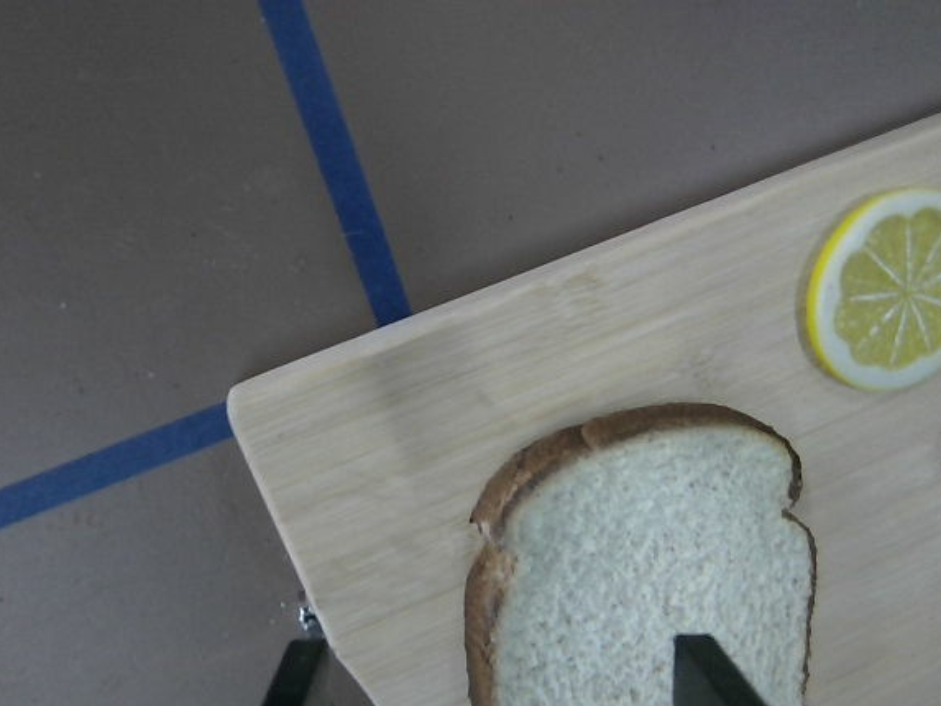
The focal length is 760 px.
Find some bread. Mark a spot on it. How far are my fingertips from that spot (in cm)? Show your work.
Where the fingertips would meet: at (498, 669), depth ≈ 16.0 cm
Bread: at (641, 526), depth ≈ 20.7 cm
Ahead = object depth - fingertip depth = 20.7 - 16.0 = 4.7 cm
Right of the fingertips ≈ 4.2 cm
Down from the fingertips ≈ -2.2 cm
Distance = sqrt(ahead^2 + right^2 + down^2) = sqrt(4.7^2 + 4.2^2 + (-2.2)^2) = 6.7 cm
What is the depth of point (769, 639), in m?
0.227
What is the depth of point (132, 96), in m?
0.178
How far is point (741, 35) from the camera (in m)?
0.205
